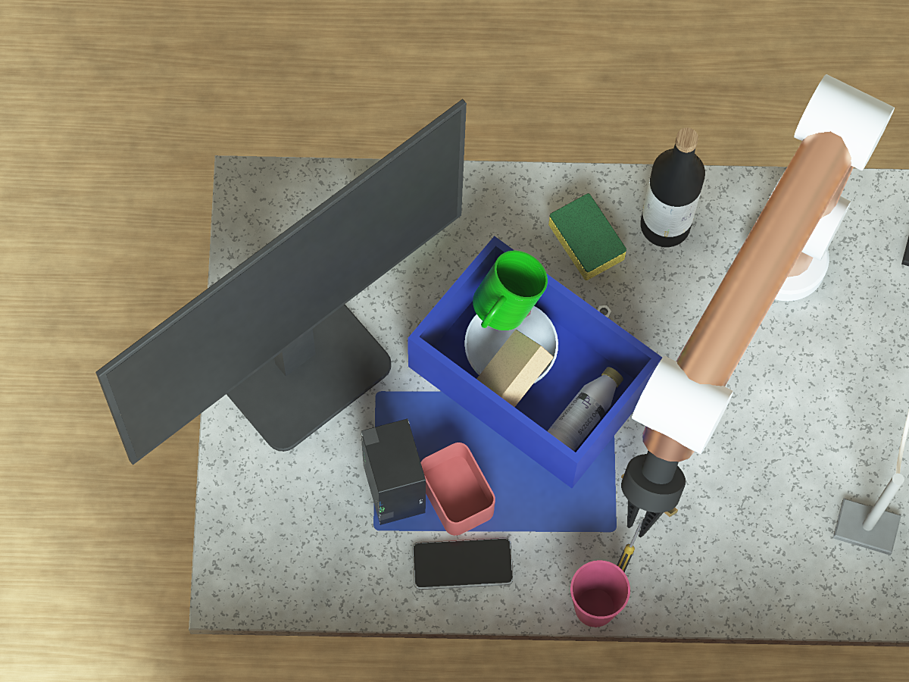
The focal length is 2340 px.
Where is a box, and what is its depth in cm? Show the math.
Pixel: (394, 471)
Edge pixels: (367, 479), (421, 463)
Span in pixels = √((421 - 367)² + (479 - 463)²) = 56 px
True span ≈ 7.9 cm
Depth = focal length · true span / span in pixels = 2340 · 7.9 / 56 = 330.1 cm
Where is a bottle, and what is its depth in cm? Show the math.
Pixel: (586, 409)
Edge pixels: (560, 441), (616, 371)
Span in pixels = √((616 - 560)² + (441 - 371)²) = 90 px
True span ≈ 13.6 cm
Depth = focal length · true span / span in pixels = 2340 · 13.6 / 90 = 353.6 cm
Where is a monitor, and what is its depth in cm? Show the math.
Pixel: (292, 308)
Edge pixels: (128, 458), (460, 211)
Span in pixels = √((460 - 128)² + (458 - 211)²) = 414 px
True span ≈ 58.7 cm
Depth = focal length · true span / span in pixels = 2340 · 58.7 / 414 = 331.8 cm
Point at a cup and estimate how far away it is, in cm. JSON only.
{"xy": [599, 592], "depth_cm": 330.2}
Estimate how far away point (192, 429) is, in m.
4.069
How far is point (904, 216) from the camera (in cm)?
351.7
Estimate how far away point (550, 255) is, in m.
3.486
